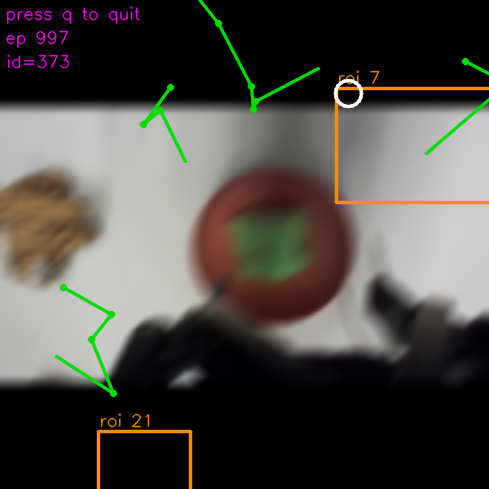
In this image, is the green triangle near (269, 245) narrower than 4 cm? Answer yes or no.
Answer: no
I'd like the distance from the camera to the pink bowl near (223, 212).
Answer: roughly 32.2 cm
